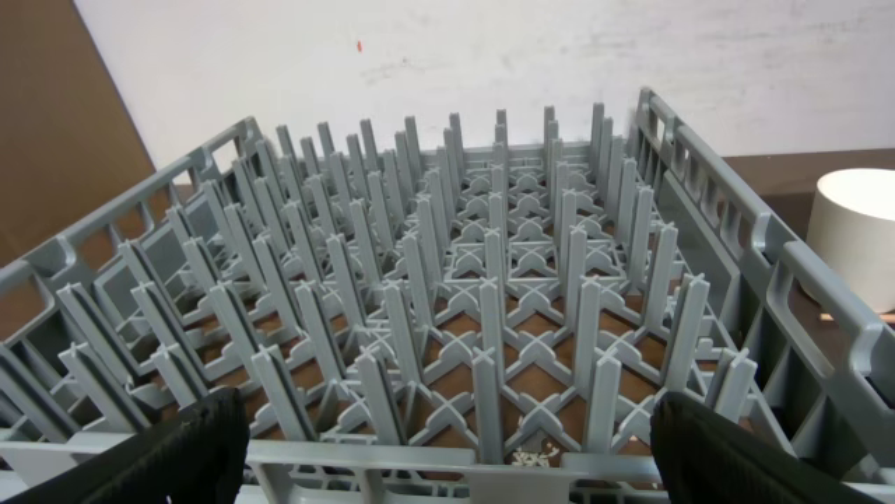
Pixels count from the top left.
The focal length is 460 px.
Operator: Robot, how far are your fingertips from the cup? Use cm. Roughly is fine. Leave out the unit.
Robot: 31
